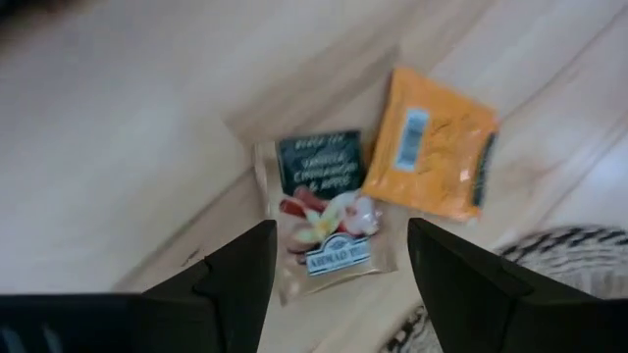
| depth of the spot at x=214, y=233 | 0.14 m |
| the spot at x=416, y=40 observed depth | 0.16 m |
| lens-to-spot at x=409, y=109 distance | 0.16 m |
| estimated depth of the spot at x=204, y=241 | 0.14 m |
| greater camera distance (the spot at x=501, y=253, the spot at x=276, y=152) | The spot at x=501, y=253 |
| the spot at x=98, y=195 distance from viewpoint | 0.12 m |
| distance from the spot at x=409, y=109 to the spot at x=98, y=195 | 0.14 m |
